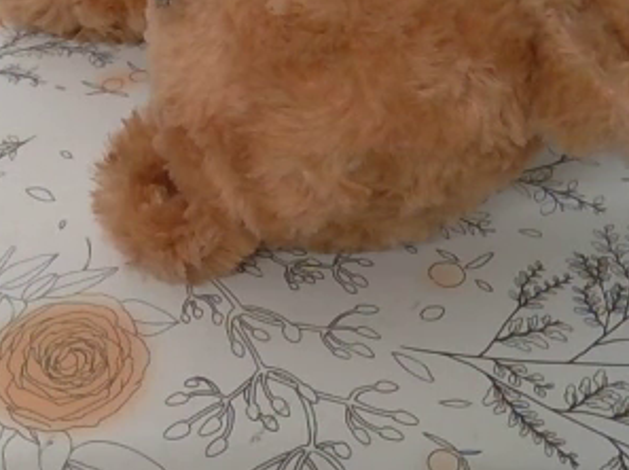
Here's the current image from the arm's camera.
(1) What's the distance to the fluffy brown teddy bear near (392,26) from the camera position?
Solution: 169 millimeters
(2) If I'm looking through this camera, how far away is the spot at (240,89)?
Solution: 175 millimeters
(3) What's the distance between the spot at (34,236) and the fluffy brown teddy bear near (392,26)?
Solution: 112 millimeters
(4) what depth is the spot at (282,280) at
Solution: 213 millimeters
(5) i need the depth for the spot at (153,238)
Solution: 207 millimeters
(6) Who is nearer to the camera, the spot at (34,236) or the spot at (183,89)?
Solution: the spot at (183,89)
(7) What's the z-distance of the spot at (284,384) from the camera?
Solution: 190 millimeters
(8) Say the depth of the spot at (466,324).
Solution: 205 millimeters
